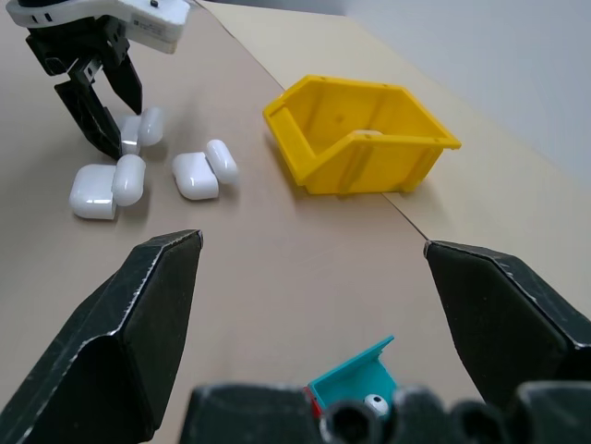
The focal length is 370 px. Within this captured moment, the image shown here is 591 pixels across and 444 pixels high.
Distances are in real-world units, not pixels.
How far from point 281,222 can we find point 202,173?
0.08m

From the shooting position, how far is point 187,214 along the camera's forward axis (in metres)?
0.29

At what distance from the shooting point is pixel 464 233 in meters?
0.38

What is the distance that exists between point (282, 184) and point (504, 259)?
289 millimetres

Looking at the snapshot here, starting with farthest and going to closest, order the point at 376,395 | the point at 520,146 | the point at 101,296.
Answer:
the point at 520,146
the point at 376,395
the point at 101,296

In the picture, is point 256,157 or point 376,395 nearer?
point 376,395

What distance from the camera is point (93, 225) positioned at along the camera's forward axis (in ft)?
0.86

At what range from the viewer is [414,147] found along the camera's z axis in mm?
345

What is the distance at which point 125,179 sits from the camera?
26.1cm

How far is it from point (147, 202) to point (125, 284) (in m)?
0.24

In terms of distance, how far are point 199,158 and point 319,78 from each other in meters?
0.16

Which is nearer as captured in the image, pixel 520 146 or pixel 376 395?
pixel 376 395

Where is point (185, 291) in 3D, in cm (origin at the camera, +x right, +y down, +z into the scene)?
(-2.5, 1.7, 8.6)

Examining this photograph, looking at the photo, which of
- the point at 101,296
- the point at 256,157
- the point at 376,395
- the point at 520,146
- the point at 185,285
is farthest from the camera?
the point at 520,146

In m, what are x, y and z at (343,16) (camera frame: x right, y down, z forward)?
(0.120, -0.473, 0.834)

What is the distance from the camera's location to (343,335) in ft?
0.83

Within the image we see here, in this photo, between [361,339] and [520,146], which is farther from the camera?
[520,146]

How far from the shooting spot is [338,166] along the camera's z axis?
1.088ft

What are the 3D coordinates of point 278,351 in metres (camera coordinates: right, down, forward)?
(-0.009, 0.084, 0.234)

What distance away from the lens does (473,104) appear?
0.65 meters

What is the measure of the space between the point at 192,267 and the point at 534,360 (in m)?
0.07

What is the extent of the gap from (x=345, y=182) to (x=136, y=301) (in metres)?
0.30

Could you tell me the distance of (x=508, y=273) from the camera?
69mm
